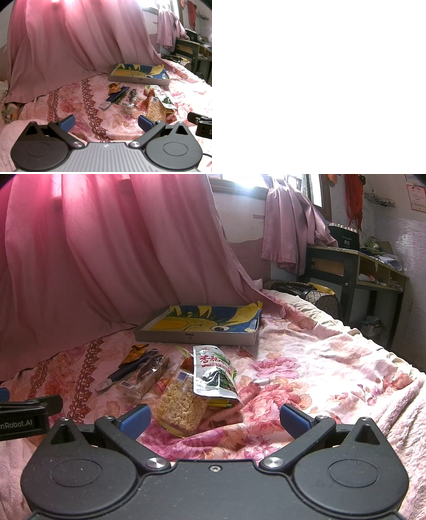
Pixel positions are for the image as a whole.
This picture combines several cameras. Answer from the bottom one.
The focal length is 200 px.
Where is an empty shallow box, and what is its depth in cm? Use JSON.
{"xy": [197, 338], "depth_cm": 51.1}
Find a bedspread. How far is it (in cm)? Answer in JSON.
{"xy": [306, 366], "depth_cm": 43.1}
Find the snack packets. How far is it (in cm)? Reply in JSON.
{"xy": [184, 384], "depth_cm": 33.0}
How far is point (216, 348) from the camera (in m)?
0.42
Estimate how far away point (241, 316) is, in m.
0.67
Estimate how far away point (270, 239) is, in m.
0.82
